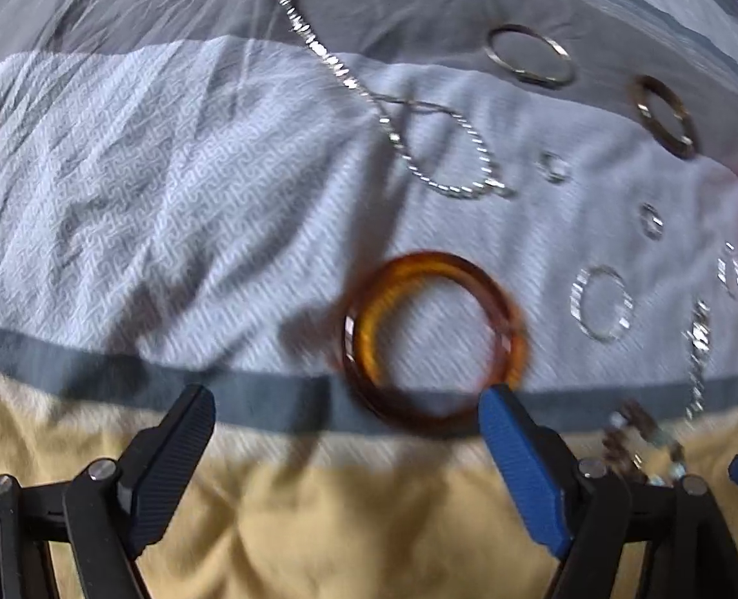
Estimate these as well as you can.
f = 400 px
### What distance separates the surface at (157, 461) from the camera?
7.7 centimeters

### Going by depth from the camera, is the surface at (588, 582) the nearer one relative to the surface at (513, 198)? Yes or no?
yes

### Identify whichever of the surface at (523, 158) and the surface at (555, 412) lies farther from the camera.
the surface at (523, 158)

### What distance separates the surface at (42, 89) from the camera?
16.1 centimeters

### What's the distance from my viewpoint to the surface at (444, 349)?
16.5 centimeters

